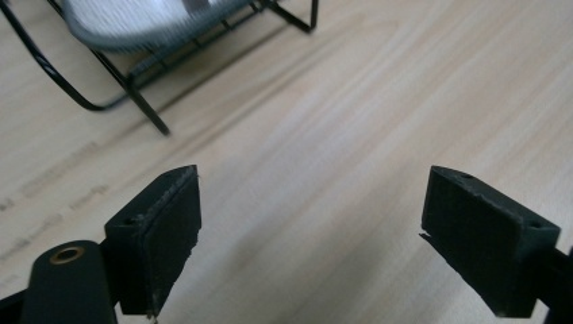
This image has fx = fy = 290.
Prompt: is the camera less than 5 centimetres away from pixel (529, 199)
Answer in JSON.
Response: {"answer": false}

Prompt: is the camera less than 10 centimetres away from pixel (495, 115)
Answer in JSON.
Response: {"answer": false}

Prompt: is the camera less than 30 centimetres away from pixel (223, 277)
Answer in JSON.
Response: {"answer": true}

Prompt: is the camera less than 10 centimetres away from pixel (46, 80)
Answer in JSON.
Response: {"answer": false}

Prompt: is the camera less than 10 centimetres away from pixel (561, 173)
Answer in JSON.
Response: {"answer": false}

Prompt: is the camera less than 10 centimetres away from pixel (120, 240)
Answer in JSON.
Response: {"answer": true}

